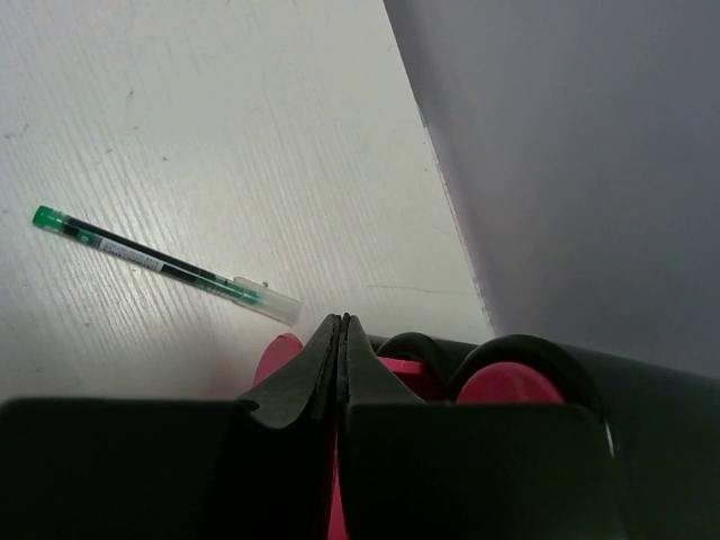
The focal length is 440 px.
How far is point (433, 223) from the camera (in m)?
0.344
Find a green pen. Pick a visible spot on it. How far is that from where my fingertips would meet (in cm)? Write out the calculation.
Where the fingertips would meet: pixel (341, 325), depth ≈ 14.9 cm
Green pen: pixel (245, 293), depth ≈ 25.3 cm
Forward = object depth − fingertip depth = 25.3 − 14.9 = 10.4 cm
Right of the fingertips ≈ -5.9 cm
Down from the fingertips ≈ -0.7 cm
Total distance = √(forward² + right² + down²) = √(10.4² + (-5.9)² + (-0.7)²) = 12.0 cm
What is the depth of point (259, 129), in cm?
27.1
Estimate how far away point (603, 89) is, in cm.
25.1
